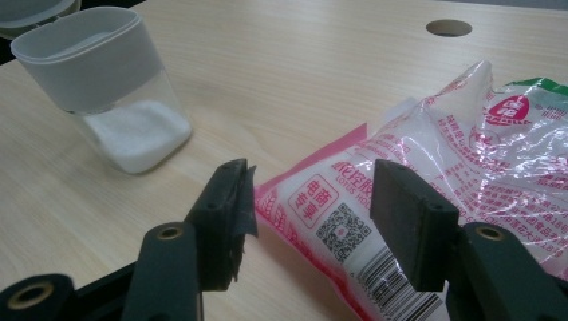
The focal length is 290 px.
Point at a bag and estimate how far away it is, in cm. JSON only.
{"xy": [470, 153], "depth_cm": 14.5}
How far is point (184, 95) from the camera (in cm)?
31.6
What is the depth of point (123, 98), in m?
0.198
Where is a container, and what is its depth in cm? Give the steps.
Pixel: (107, 87)
Edges: (71, 115), (153, 46)
Apparent size = √((153 − 71)² + (115 − 46)²) = 107 px
Physical size ≈ 7.2 cm
Distance from the camera = focal length × physical size ÷ apparent size = 290 × 7.2 ÷ 107 = 19.5 cm
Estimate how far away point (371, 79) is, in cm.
28.9
